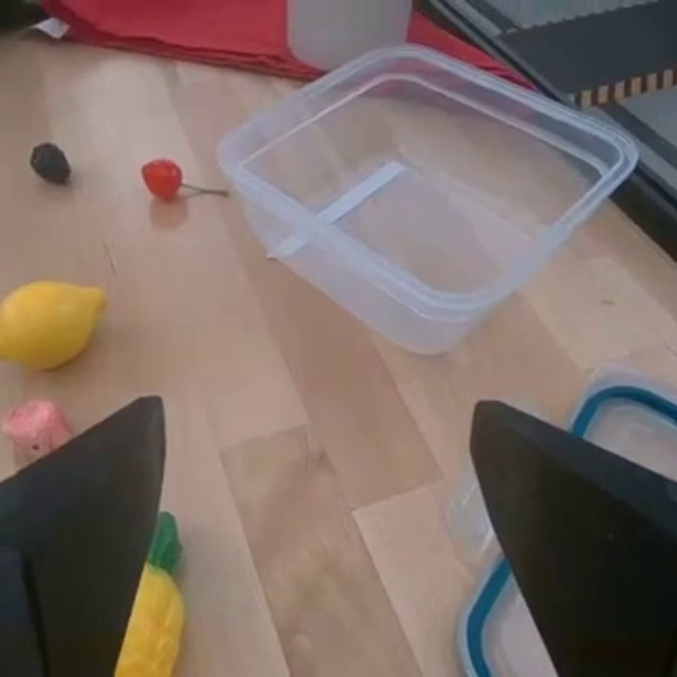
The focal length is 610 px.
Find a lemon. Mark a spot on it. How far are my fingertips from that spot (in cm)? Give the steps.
Where the fingertips would meet: at (325, 437), depth ~ 10.9 cm
Lemon: at (47, 316), depth ~ 29.8 cm
Ahead = object depth - fingertip depth = 29.8 - 10.9 = 18.9 cm
Right of the fingertips ~ -11.7 cm
Down from the fingertips ~ -2.7 cm
Total distance = sqrt(ahead**2 + right**2 + down**2) = sqrt(18.9**2 + (-11.7)**2 + (-2.7)**2) = 22.4 cm
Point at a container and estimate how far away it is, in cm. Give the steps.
Pixel: (339, 29)
Edge pixels: (288, 34), (405, 34)
Span in the image = 405 - 288 = 117 px
Actual span ~ 9.2 cm
Depth = focal length * actual span / span in the image = 610 * 9.2 / 117 = 48.0 cm
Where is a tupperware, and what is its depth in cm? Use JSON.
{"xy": [420, 175], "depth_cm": 41.2}
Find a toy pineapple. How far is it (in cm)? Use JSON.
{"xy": [157, 617], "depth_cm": 21.2}
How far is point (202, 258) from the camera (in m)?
0.370
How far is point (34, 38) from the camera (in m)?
0.543
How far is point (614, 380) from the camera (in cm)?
30.9
